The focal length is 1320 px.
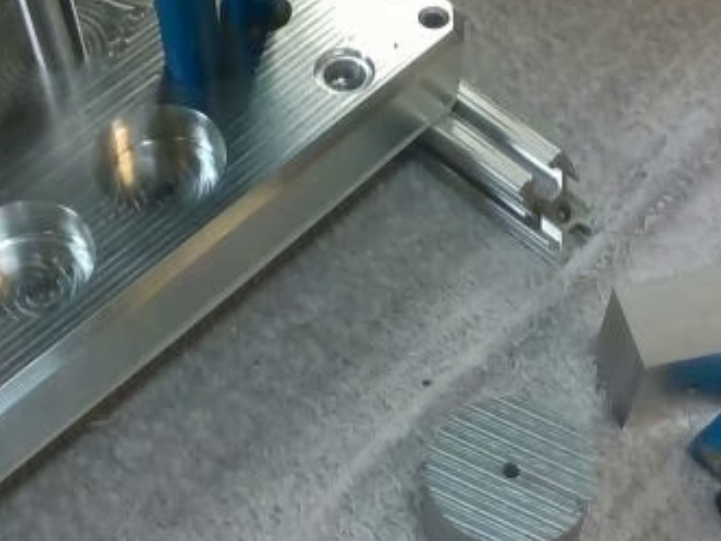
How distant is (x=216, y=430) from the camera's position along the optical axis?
420mm

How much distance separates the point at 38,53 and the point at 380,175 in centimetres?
12.5

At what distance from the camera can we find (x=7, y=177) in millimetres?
404

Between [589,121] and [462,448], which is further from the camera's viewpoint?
[589,121]

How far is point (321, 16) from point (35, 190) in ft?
0.361

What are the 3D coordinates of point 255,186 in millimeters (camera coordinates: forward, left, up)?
(404, 32, 25)

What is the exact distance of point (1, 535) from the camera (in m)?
0.400

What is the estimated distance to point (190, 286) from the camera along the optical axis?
40.3 cm

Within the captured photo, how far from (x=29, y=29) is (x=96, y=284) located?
0.089m

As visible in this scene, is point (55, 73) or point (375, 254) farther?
point (375, 254)

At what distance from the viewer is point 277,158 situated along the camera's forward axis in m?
0.409

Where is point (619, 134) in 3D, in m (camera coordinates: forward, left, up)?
(0.489, -0.095, 0.050)

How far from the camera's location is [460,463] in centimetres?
38.4

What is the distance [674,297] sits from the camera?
0.404 meters

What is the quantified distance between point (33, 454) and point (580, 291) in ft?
0.613

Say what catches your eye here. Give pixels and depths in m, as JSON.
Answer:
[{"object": "fixture", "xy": [245, 201], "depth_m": 0.402}, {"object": "small metal block", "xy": [680, 341], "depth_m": 0.395}]

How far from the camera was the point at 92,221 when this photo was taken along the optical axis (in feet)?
1.297
